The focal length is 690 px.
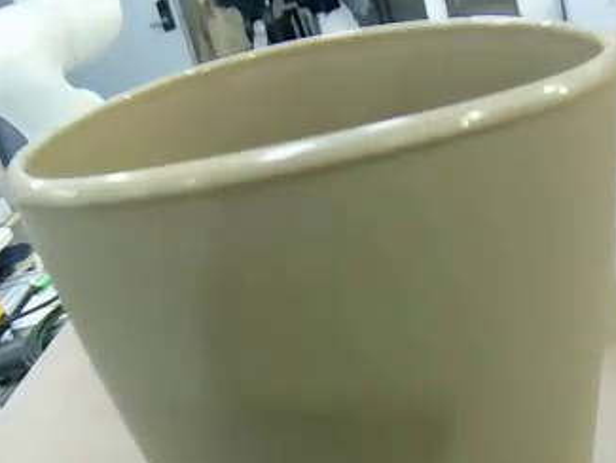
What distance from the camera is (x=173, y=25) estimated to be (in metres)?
3.72

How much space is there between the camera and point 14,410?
0.39 meters

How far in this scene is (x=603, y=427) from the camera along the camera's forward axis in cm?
22.5

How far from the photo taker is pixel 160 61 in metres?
3.82

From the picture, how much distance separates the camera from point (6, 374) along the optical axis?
750 mm

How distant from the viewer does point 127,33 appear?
376.5 cm
